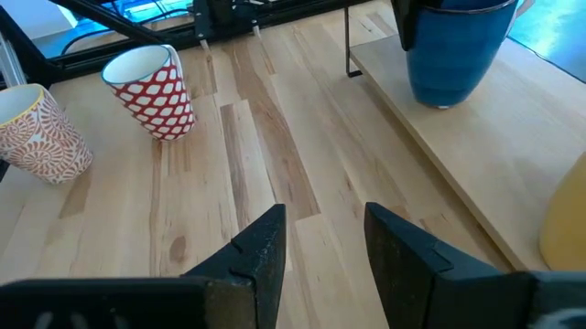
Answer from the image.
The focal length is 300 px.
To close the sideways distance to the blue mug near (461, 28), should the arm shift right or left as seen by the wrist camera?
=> right
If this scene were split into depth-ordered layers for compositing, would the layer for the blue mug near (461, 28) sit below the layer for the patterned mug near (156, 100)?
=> no
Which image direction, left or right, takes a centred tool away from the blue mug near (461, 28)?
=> left
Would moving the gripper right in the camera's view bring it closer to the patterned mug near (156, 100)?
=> no
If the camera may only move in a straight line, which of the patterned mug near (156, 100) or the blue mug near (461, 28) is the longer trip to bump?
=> the patterned mug
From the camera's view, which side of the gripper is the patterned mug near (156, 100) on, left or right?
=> left
